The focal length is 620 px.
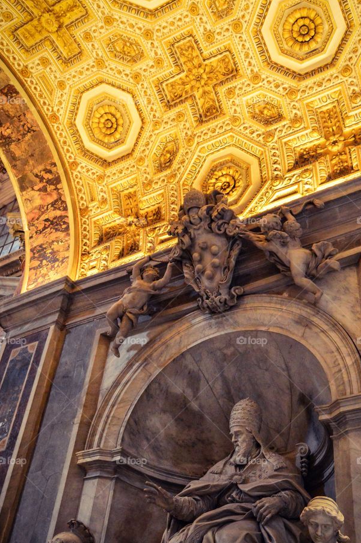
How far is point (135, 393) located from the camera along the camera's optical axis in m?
6.86

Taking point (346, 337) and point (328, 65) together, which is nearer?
point (346, 337)

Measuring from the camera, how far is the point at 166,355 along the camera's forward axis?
694cm

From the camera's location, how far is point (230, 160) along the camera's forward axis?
331 inches

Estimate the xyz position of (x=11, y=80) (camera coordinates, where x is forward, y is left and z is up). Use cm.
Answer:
(906, 240, 271)

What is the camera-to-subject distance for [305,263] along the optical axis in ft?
20.4

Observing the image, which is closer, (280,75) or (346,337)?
(346,337)

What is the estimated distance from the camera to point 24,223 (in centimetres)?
934

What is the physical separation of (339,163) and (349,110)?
2.49ft

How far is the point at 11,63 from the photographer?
9.02 meters

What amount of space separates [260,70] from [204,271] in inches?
118

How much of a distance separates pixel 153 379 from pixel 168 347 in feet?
1.34

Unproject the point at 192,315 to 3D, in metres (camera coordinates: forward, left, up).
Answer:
(7.04, -0.13, -0.51)

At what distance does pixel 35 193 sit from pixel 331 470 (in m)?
5.91

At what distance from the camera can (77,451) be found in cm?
660

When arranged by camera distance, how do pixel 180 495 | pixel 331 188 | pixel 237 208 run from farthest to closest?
pixel 237 208
pixel 331 188
pixel 180 495

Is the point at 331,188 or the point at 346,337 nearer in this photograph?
the point at 346,337

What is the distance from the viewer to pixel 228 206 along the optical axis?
24.9 feet

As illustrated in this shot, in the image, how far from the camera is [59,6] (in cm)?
856

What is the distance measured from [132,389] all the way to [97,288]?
1706mm

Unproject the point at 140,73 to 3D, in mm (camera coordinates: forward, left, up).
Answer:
(8737, 548, 2737)

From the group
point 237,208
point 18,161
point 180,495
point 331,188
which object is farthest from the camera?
point 18,161

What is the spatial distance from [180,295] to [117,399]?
1.44m
